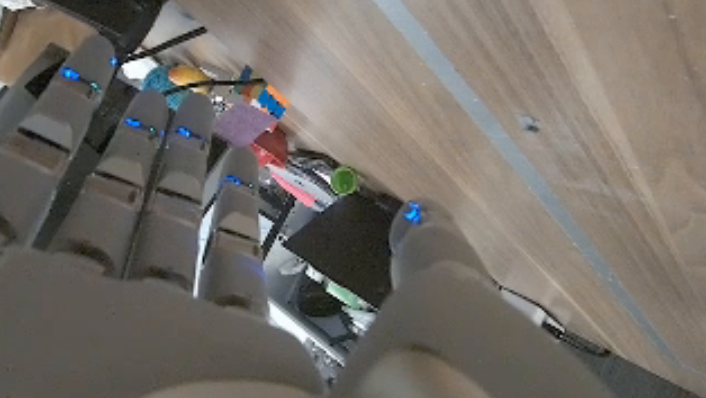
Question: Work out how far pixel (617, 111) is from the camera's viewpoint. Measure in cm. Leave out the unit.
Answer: 25.6

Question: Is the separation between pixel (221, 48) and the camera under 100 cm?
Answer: yes

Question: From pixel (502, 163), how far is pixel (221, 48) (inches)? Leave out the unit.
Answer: 15.0

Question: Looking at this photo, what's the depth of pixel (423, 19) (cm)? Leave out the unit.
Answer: 25.9

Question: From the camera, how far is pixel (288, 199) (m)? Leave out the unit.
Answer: 2.551

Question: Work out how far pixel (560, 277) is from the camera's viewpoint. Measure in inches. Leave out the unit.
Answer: 26.3

